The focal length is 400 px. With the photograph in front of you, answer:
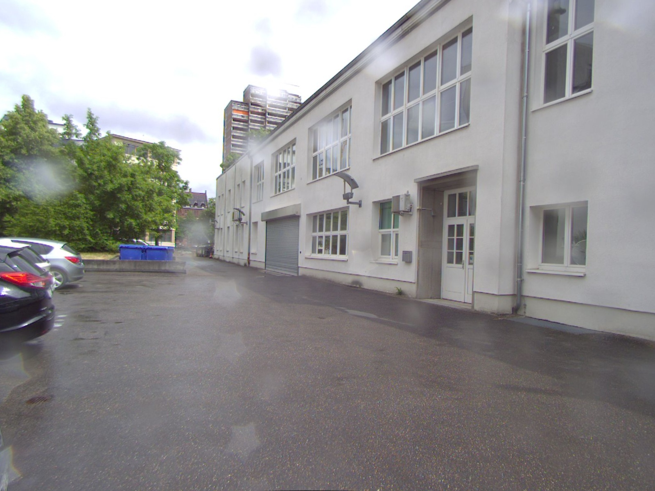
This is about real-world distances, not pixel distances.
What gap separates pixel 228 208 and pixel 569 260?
108ft

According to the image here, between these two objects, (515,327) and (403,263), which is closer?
(515,327)

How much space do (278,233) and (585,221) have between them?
737 inches

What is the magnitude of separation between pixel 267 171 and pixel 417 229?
662 inches

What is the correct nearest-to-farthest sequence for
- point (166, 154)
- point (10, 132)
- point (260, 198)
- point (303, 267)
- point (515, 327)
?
point (515, 327), point (303, 267), point (260, 198), point (10, 132), point (166, 154)

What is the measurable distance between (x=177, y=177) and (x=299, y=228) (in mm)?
40274

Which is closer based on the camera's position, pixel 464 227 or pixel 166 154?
pixel 464 227

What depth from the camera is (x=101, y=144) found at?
2509 centimetres

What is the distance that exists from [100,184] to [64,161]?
2551 millimetres

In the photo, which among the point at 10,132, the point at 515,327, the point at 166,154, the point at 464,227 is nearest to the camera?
the point at 515,327

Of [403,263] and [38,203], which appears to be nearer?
[403,263]

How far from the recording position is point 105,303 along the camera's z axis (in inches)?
364

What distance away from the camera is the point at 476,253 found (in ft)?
33.5

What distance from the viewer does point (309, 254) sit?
20138 millimetres

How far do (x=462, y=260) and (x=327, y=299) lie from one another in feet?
13.3

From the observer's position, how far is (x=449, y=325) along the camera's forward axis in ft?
40.0

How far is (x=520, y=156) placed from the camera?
380 inches

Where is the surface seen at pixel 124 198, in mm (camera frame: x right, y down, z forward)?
(-12782, -2849, 25020)

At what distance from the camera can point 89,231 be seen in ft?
80.7

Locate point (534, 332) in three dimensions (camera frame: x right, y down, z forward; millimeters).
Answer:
(4680, 1885, 9288)

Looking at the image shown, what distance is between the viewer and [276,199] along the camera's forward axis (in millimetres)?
25118

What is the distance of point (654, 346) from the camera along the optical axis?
718 cm

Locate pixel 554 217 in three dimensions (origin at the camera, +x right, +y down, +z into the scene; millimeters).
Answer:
(7493, -902, 13577)
